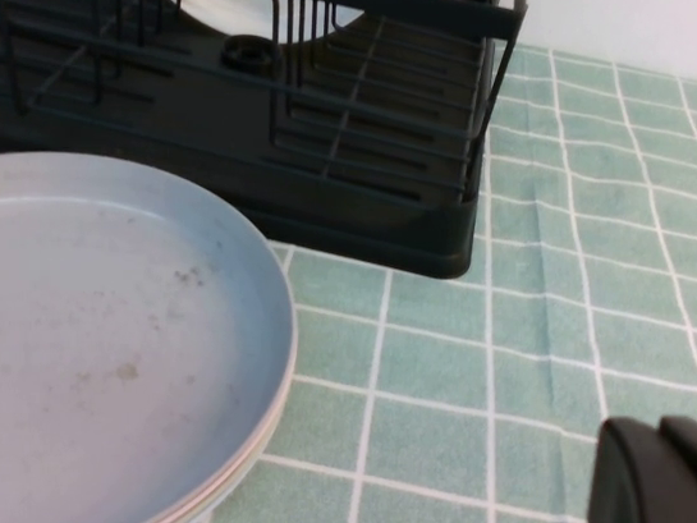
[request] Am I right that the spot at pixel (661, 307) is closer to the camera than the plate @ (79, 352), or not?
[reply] No.
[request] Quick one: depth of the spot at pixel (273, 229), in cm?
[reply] Somewhere near 38.8 centimetres.
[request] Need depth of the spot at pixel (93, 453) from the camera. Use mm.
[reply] 265 millimetres, roughly.
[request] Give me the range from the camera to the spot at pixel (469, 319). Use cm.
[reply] Maybe 37.0 centimetres.
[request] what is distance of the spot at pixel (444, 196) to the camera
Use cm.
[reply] It's roughly 41.2 centimetres from the lens.
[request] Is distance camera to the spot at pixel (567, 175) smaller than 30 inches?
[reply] Yes.
